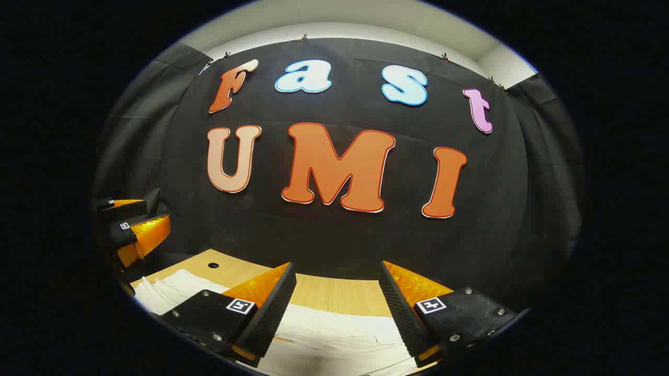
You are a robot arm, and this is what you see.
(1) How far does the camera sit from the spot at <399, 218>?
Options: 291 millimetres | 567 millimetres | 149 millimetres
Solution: 567 millimetres
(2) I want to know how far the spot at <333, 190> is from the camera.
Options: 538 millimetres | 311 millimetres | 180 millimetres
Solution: 538 millimetres
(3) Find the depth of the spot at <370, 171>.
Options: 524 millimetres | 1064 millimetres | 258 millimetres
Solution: 524 millimetres
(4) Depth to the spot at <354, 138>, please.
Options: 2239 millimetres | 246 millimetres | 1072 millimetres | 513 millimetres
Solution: 513 millimetres
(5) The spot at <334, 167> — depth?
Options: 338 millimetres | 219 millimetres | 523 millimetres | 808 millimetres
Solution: 523 millimetres
